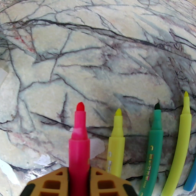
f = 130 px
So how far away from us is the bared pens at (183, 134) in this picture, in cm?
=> 10.5
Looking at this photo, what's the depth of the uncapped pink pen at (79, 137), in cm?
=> 8.1
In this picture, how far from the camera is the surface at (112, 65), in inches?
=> 5.5
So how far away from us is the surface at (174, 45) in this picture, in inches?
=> 5.6
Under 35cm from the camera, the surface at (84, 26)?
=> yes
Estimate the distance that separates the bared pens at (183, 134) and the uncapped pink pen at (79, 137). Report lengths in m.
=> 0.106
